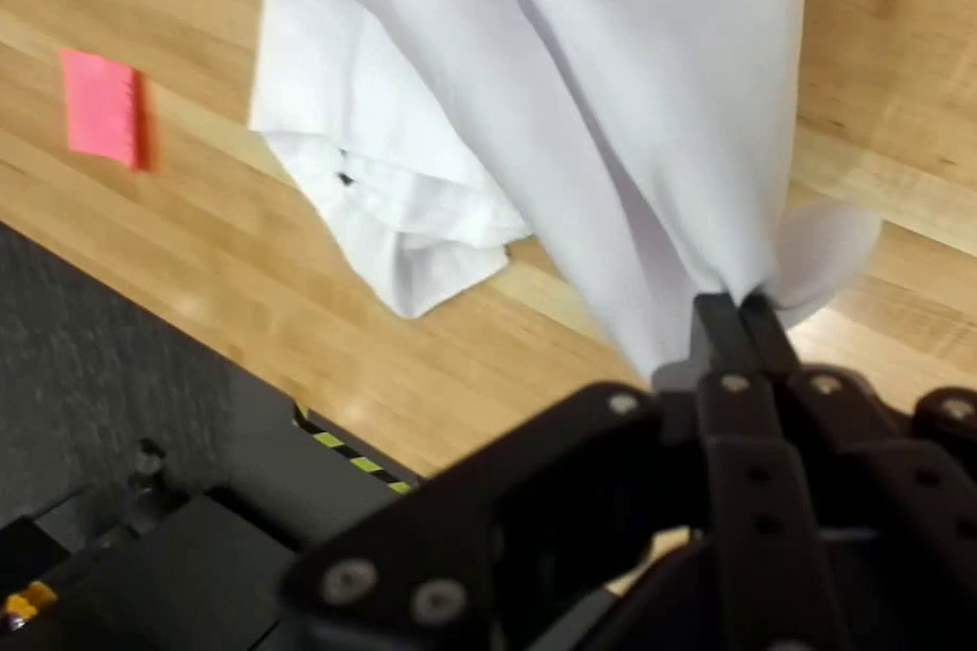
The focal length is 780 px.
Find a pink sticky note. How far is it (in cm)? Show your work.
Pixel: (100, 81)
Edges: (97, 57), (103, 156)
Span in pixels = sqrt((103 - 97)^2 + (156 - 57)^2) = 99 px
Real span: about 7.2 cm
Distance from the camera = focal length * real span / span in pixels = 780 * 7.2 / 99 = 56.7 cm
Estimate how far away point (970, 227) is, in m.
0.344
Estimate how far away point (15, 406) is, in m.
2.650
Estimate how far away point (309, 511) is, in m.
2.150
